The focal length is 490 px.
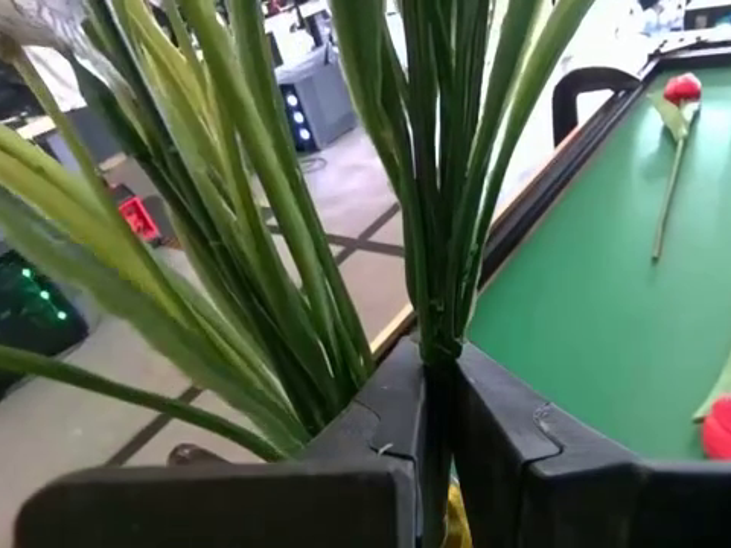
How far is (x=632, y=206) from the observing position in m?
0.407

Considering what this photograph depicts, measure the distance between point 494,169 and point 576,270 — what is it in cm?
30.6

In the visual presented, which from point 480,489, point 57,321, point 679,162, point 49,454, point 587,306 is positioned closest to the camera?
point 480,489

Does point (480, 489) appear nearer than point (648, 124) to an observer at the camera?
Yes

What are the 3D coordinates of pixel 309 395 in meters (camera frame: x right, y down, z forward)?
(-0.013, 0.030, 0.122)

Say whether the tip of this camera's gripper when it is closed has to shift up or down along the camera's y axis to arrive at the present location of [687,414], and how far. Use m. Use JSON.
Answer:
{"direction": "down", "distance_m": 0.053}

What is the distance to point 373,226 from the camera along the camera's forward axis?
2.317m

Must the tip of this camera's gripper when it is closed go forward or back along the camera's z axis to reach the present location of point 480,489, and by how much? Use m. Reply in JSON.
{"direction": "back", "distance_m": 0.035}

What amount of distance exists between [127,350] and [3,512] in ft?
2.275

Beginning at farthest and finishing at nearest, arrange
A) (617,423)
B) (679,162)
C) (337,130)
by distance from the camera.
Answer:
(337,130) > (679,162) > (617,423)

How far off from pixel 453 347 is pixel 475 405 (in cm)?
2.1

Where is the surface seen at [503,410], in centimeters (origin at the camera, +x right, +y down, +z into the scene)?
(2.0, 2.0, 7.0)

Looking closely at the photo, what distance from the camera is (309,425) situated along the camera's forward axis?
124mm

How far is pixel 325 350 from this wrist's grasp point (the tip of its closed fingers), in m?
0.028

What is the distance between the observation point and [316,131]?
3395mm

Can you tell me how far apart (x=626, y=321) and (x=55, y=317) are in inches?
96.58

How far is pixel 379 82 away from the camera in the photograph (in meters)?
0.081

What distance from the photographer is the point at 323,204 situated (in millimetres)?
2683

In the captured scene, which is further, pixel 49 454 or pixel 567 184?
pixel 49 454

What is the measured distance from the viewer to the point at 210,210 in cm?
11.1

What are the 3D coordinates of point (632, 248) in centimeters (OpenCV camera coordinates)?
(20.3, -1.9, 36.3)

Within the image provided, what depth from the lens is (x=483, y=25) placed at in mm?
79

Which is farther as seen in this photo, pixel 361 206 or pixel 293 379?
pixel 361 206

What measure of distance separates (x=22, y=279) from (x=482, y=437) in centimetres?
251.2

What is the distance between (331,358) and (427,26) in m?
0.075

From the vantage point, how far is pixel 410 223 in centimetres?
8.9

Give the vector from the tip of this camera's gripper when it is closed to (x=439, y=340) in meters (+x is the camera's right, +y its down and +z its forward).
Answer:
(-0.002, -0.007, -0.014)
